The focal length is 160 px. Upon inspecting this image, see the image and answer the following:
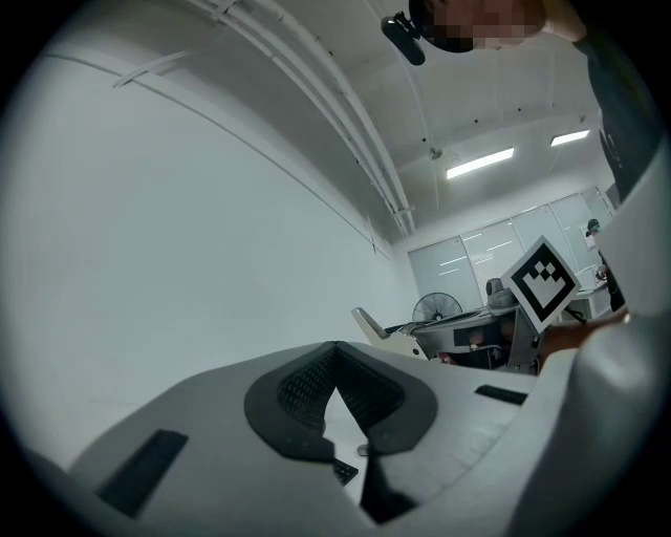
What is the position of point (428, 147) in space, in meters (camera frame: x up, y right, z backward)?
(2.084, 1.639, -2.123)

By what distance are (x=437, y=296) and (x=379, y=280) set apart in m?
1.189

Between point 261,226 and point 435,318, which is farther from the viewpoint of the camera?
point 435,318

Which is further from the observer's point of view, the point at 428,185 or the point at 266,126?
the point at 428,185

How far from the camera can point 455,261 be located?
2.486 m

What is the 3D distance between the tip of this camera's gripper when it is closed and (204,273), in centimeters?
50.9

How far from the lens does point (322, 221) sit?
3.699ft

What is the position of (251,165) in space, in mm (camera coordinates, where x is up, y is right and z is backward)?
(530, -431, -685)

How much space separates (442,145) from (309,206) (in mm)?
2758

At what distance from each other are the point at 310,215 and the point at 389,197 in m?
1.520

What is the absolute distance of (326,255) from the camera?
103.5cm

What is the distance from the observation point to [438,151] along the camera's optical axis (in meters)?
1.449

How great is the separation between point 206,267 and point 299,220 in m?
0.589

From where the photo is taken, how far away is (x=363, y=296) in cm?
132.1

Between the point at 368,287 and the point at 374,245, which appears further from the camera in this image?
the point at 374,245

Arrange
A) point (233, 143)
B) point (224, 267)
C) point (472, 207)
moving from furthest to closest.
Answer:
point (472, 207)
point (233, 143)
point (224, 267)

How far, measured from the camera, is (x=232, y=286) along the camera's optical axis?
1.568 feet

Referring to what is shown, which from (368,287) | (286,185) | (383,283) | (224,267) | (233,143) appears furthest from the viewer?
(383,283)

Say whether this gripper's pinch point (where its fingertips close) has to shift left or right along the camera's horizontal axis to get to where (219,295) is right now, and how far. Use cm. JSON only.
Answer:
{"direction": "left", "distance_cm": 36.9}

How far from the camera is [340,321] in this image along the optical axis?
3.076ft

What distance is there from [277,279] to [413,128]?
9.777 feet

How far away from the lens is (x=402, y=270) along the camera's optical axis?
9.913 feet

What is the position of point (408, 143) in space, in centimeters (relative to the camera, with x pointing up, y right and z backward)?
(208.7, 125.0, -211.8)

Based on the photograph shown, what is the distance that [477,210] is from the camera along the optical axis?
234.3 centimetres

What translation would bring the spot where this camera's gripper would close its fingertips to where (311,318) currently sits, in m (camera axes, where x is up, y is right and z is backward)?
(-0.199, -0.116, -0.638)

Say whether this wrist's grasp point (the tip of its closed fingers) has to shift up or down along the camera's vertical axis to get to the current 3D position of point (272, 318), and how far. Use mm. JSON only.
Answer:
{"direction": "down", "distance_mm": 145}

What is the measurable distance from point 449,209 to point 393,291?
214.4 cm
